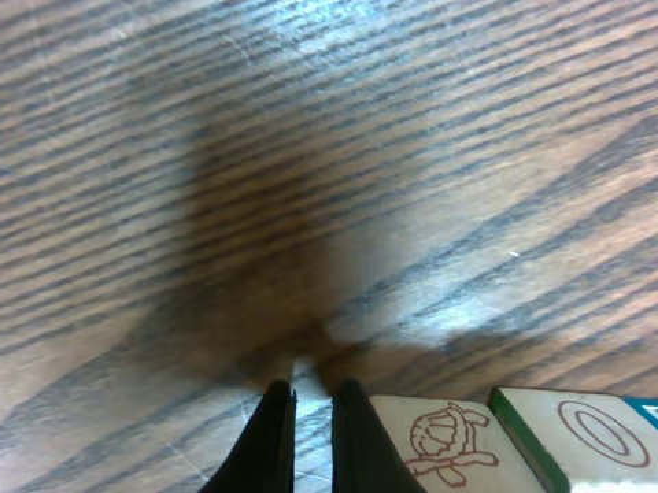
depth reading for the table at 281,165	9 centimeters.
nearer item, pixel 129,467 vs pixel 95,70	Pixel 95,70.
pixel 536,288 ↔ the table at 281,165 distance	6 centimeters.
distance between pixel 326,418 and pixel 95,70	9 centimeters.
pixel 292,308 ↔ pixel 246,237 distance	2 centimeters.
pixel 129,467 to pixel 365,281 straight line	7 centimeters.
